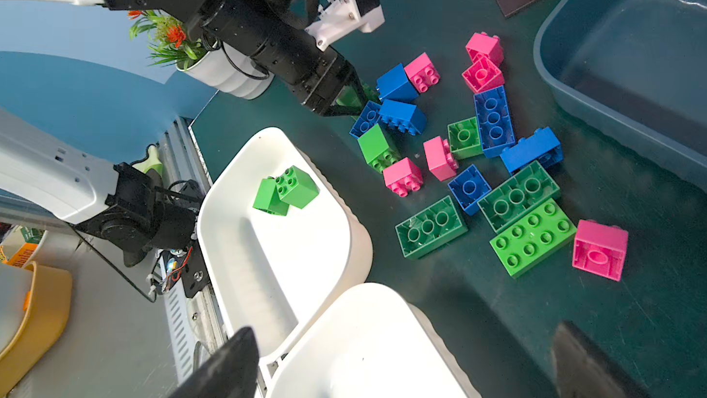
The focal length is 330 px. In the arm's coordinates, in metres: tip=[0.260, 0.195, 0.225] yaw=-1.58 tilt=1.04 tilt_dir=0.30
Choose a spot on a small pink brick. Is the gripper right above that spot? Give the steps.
Small pink brick: pixel (403, 179)
Where the gripper would land: (516, 342)
Error right in the image ≈ -0.085 m
Error up in the image ≈ 0.142 m
Image right, in the arm's axes = (cos(yaw), sin(yaw)) = (cos(-1.58), sin(-1.58)) = (-0.009, -1.000)
Image up, in the arm's axes = (-sin(yaw), cos(yaw)) = (1.000, -0.009)
Move = error right * image right + error up * image up = -0.085 * (-0.009, -1.000) + 0.142 * (1.000, -0.009) = (0.143, 0.084) m
Goal = tip + move = (0.260, 0.195) + (0.143, 0.084) = (0.403, 0.279) m
Length of the move = sqrt(0.143^2 + 0.084^2) = 0.166 m
Lined up (within 0.02 m)? 0.166 >= 0.02, so no
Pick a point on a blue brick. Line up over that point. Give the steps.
Blue brick: pixel (494, 120)
Where the gripper would land: (516, 342)
Error right in the image ≈ 0.013 m, after correcting for the viewing angle (in raw pixels, the point is left of the landing spot)
Error up in the image ≈ 0.185 m
Image right, in the arm's axes = (cos(yaw), sin(yaw)) = (cos(-1.58), sin(-1.58)) = (-0.009, -1.000)
Image up, in the arm's axes = (-sin(yaw), cos(yaw)) = (1.000, -0.009)
Move = error right * image right + error up * image up = 0.013 * (-0.009, -1.000) + 0.185 * (1.000, -0.009) = (0.185, -0.015) m
Goal = tip + move = (0.260, 0.195) + (0.185, -0.015) = (0.445, 0.180) m
Length of the move = sqrt(0.185^2 + (-0.015)^2) = 0.186 m
Already lined up (within 0.02 m)? 0.186 >= 0.02, so no
